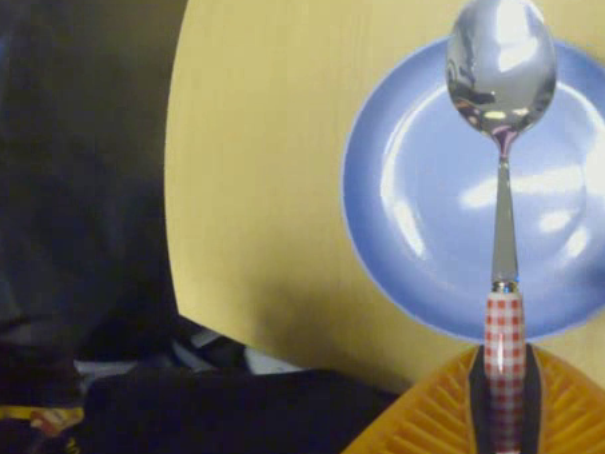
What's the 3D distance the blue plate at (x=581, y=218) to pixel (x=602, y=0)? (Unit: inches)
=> about 6.4 inches
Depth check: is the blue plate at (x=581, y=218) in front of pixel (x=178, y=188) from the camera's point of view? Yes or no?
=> yes
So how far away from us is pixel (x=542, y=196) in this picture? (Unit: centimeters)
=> about 22.7 centimeters
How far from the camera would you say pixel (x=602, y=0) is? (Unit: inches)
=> about 7.3 inches
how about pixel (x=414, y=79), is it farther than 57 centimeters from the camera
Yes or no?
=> no
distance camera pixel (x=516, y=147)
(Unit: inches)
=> about 9.3 inches
